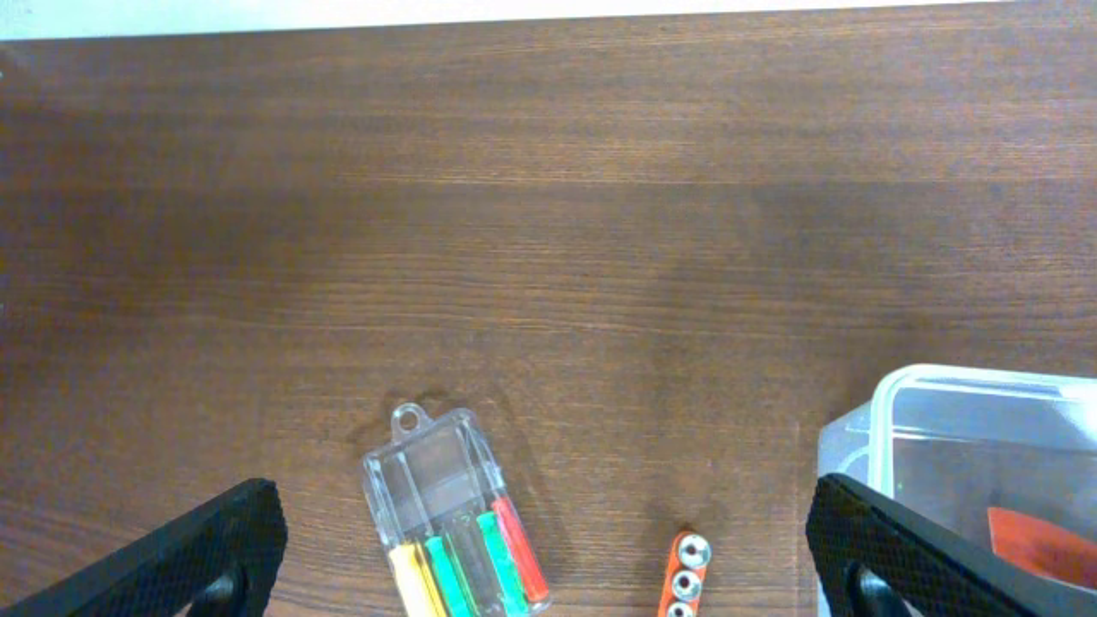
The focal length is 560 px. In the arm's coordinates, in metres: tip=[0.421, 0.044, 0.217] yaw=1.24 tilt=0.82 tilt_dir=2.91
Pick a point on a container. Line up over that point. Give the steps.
Container: pixel (969, 439)
Going straight down, the gripper lands at: (591, 517)
Error right in the image ≈ 0.205 m
Error up in the image ≈ 0.040 m
Image right, in the arm's axes = (cos(yaw), sin(yaw)) = (cos(1.24), sin(1.24)) = (0.325, 0.946)
Image up, in the arm's axes = (-sin(yaw), cos(yaw)) = (-0.946, 0.325)
Move = error right · image right + error up · image up = 0.205 · (0.325, 0.946) + 0.040 · (-0.946, 0.325) = (0.029, 0.207) m
New position = tip + move = (0.421, 0.044) + (0.029, 0.207) = (0.450, 0.251) m
Distance to move = √(0.029² + 0.207²) = 0.209 m
Lined up to begin with (within 0.02 m)? 0.209 ≥ 0.02, so no
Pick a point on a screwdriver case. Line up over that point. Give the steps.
Screwdriver case: pixel (463, 563)
Going straight down, the gripper lands at: (591, 517)
Error right in the image ≈ -0.068 m
Error up in the image ≈ -0.023 m
Image right, in the arm's axes = (cos(yaw), sin(yaw)) = (cos(1.24), sin(1.24)) = (0.325, 0.946)
Image up, in the arm's axes = (-sin(yaw), cos(yaw)) = (-0.946, 0.325)
Move = error right · image right + error up · image up = -0.068 · (0.325, 0.946) + (-0.023) · (-0.946, 0.325) = (0.000, -0.072) m
New position = tip + move = (0.421, 0.044) + (0.000, -0.072) = (0.421, -0.028) m
Distance to move = √(0.000² + (-0.072)²) = 0.072 m
Lined up to begin with (within 0.02 m)? 0.072 ≥ 0.02, so no
